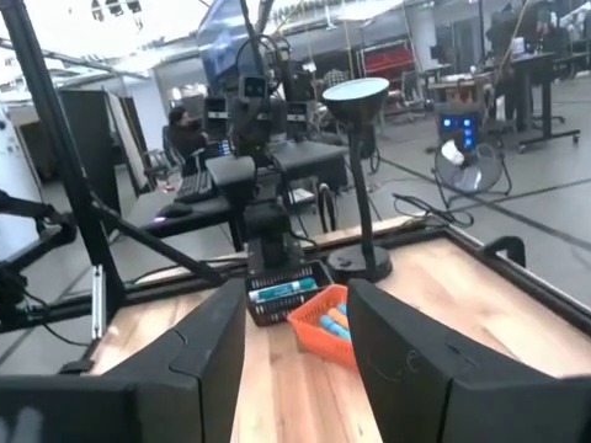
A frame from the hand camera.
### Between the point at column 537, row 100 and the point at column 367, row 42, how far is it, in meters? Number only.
1.85

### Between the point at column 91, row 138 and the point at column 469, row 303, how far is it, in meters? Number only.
3.50

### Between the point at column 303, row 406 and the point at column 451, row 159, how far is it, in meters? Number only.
3.42

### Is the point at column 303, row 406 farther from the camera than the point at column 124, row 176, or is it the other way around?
point at column 124, row 176

